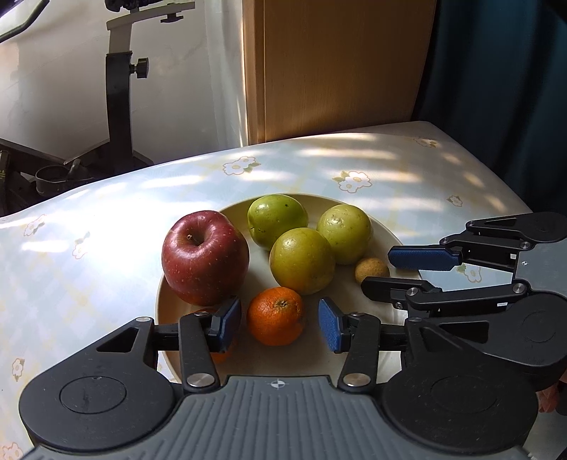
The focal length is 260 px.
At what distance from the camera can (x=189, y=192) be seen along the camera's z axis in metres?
0.283

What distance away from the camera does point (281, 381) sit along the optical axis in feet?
0.198

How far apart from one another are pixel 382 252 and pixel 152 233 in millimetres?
217

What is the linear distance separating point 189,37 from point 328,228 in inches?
33.59

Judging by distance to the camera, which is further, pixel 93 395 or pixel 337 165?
pixel 337 165

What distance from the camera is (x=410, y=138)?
380 millimetres

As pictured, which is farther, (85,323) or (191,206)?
(191,206)

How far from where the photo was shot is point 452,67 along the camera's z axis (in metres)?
0.335

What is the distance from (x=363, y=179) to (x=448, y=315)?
0.219 m

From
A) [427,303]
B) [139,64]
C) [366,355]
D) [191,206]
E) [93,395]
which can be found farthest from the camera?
[139,64]

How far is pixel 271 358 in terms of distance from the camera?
0.554 feet

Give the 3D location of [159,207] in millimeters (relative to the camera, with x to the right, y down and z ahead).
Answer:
(-130, -34, 269)

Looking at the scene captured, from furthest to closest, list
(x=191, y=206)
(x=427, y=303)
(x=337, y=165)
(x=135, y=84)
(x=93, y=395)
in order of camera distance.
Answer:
(x=135, y=84) → (x=337, y=165) → (x=191, y=206) → (x=427, y=303) → (x=93, y=395)

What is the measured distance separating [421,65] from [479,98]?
0.130 meters

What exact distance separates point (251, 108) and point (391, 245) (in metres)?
0.299

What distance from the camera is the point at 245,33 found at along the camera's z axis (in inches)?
11.17

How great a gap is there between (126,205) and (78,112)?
76.8 centimetres

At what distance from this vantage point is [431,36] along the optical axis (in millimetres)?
309

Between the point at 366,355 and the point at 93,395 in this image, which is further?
the point at 366,355

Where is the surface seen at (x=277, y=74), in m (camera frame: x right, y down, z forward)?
(-0.001, -0.225, 0.311)

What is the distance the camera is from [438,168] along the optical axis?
0.326 meters

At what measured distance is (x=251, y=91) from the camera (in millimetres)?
343

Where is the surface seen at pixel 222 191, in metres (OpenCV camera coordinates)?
(-0.061, -0.052, 0.283)
